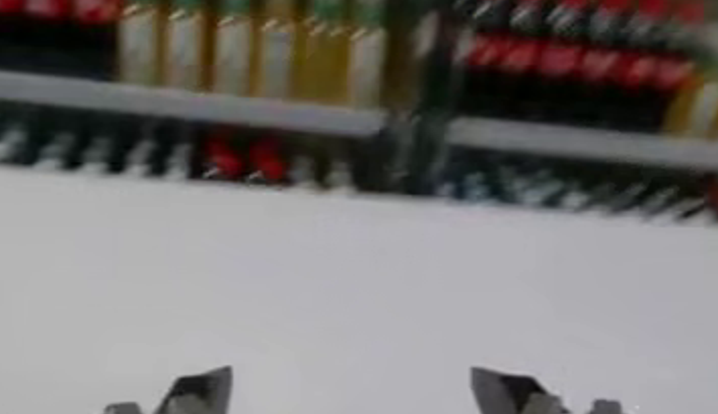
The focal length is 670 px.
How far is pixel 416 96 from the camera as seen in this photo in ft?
3.39

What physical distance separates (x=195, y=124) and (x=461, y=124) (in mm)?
494

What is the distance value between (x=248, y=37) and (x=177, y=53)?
116mm

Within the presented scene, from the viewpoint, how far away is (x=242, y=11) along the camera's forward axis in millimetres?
1051

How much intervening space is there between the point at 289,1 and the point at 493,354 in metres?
0.78

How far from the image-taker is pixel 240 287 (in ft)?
1.51

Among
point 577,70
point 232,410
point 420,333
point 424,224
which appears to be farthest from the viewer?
point 577,70

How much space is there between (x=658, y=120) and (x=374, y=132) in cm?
53.3

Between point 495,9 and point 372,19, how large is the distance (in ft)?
0.67

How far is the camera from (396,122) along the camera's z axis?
42.59 inches

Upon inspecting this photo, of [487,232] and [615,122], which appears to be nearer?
[487,232]

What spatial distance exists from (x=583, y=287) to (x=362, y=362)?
22.4 cm

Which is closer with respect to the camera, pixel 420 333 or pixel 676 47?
pixel 420 333

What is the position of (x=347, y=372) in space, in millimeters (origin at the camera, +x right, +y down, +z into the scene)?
(-7, 98, 397)

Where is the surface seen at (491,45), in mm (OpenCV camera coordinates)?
(219, -268, 1139)

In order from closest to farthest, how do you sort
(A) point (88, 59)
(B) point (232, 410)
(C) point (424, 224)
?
(B) point (232, 410)
(C) point (424, 224)
(A) point (88, 59)

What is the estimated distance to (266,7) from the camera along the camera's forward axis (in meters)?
1.06

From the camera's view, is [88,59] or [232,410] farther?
[88,59]

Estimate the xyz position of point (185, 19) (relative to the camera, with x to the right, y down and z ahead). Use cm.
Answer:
(-27.2, -29.3, 103.6)

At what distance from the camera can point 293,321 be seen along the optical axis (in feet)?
1.42

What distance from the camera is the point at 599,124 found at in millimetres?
1231

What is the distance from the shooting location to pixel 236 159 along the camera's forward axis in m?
1.16

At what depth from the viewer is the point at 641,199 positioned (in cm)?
139.2
